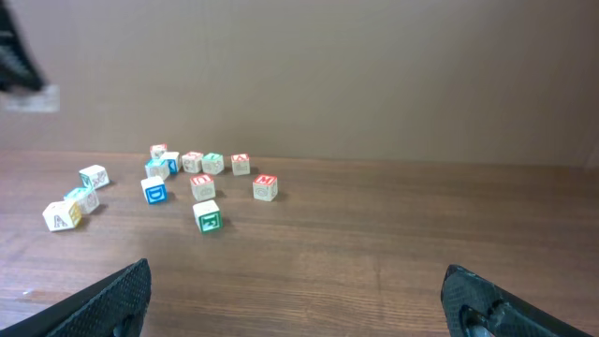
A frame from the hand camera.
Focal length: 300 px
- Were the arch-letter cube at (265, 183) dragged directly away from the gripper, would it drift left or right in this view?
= left
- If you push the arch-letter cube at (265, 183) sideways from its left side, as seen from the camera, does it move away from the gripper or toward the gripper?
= toward the gripper
